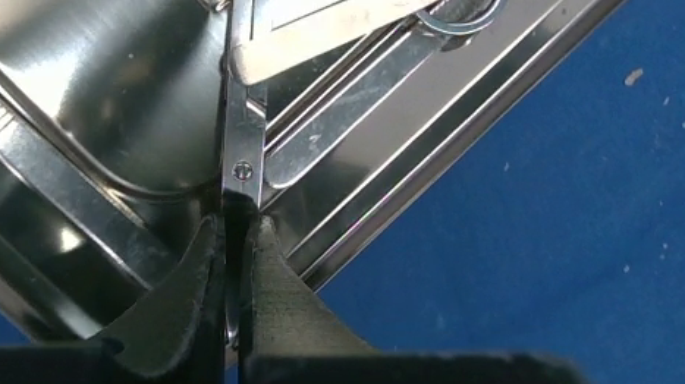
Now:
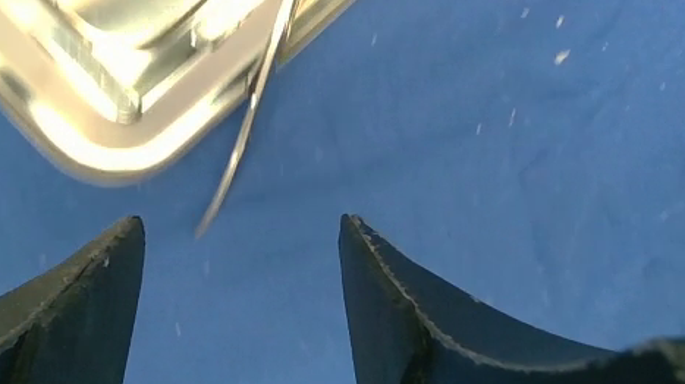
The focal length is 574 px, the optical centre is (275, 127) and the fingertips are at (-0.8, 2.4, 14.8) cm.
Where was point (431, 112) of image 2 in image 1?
[576, 255]
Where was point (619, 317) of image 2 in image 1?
out of view
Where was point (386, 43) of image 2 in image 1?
[522, 172]
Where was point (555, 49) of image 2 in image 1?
out of view
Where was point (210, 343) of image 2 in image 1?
out of view
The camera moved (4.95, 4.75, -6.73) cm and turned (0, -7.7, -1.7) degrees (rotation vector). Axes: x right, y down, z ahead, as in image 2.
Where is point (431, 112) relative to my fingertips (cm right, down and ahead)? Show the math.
In image 1: (576, 255)
Lens distortion: small
Without the rotation = (576, 255) rotated by (0, 7.7, 1.7) degrees = (678, 277)
Shift in x = 678 - 431 = 247 px
Pixels from centre = 678 - 275 = 403 px
Depth = (focal length × move right - pixels from centre × move ahead) / shift = (574 × 4.95 - 403 × (-6.73)) / 247 = (2841.3 - (-2712.19)) / 247 = 5553.49 / 247 = 22.5 cm
Right of the camera = (x - centre x) × depth / focal length = (431 - 275) × 22.5 / 574 = 6.1 cm
Down from the camera = (y - centre y) × depth / focal length = (112 - 127) × 22.5 / 574 = -0.6 cm
From the fingertips = (right, down, depth) - fingertips = (6.1, -0.6, 22.5) - (-0.8, 2.4, 14.8) = (6.9, -3.0, 7.7) cm
Between the fingers? no
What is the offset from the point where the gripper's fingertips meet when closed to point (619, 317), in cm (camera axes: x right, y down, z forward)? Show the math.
In image 1: out of view, so can't triangulate
Depth by eye ≈ 22.9 cm
Right of the camera ≈ 14.0 cm
Down from the camera ≈ 7.7 cm
From the fingertips = (right, down, depth) - fingertips = (14.0, 7.7, 22.9) - (-0.8, 2.4, 14.8) = (14.8, 5.3, 8.1) cm
Between the fingers? no
